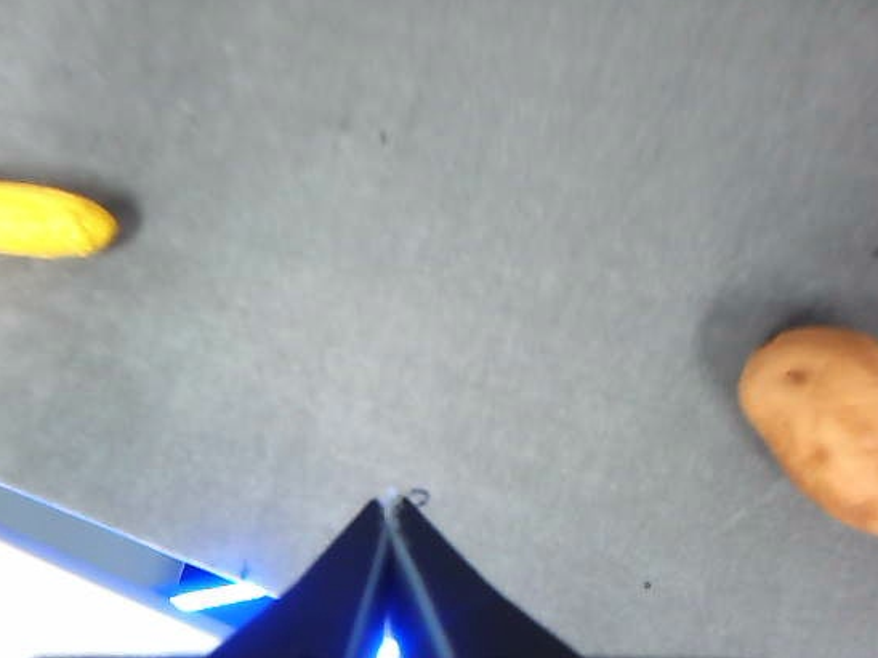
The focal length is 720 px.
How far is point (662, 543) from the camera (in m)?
0.344
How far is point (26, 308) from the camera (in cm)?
44.2
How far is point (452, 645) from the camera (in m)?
0.082
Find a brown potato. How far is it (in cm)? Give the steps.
Position in the image: (824, 421)
Edges: (814, 325), (814, 501)
Apparent size = 501 - 325 = 176 px
Actual size ≈ 7.3 cm
Depth = focal length × actual size / apparent size = 720 × 7.3 / 176 = 29.9 cm
